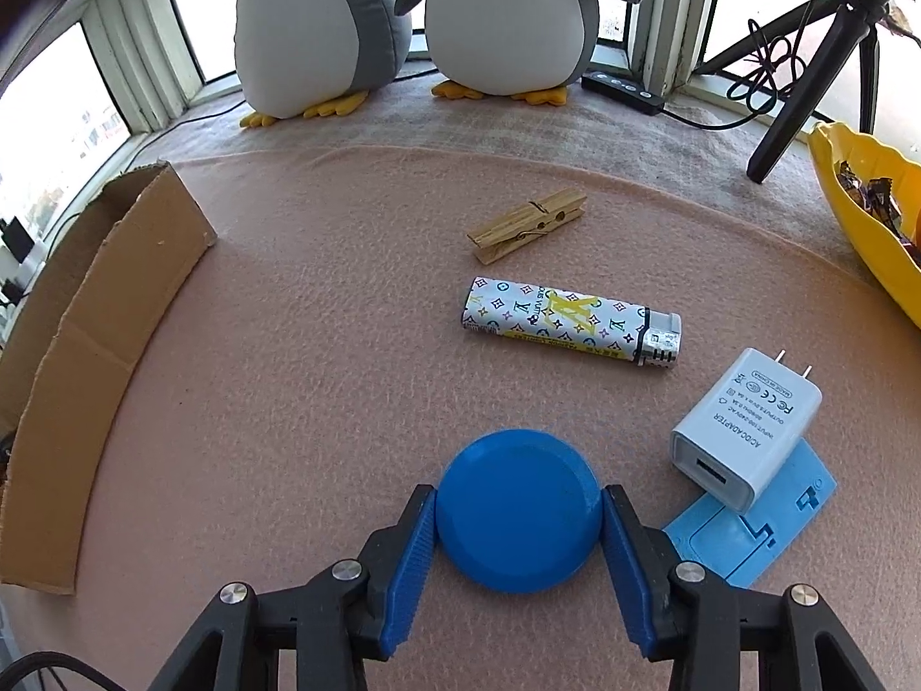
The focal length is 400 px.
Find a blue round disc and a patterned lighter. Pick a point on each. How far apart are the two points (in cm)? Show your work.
Blue round disc: pixel (519, 518), depth ≈ 10.8 cm
Patterned lighter: pixel (568, 325), depth ≈ 14.1 cm
Gap in the image plane ≈ 6.2 cm
Depth gap = 14.1 - 10.8 = 3.3 cm
Total distance = √(gap in the image plane² + depth gap²) = √(6.2² + 3.3²) = 7.0 cm
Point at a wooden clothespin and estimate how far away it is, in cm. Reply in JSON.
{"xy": [529, 225], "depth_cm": 16.2}
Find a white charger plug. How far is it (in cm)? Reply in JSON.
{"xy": [748, 428], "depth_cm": 10.7}
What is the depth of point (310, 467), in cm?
13.1
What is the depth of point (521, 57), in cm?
19.9
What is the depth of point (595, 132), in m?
0.219
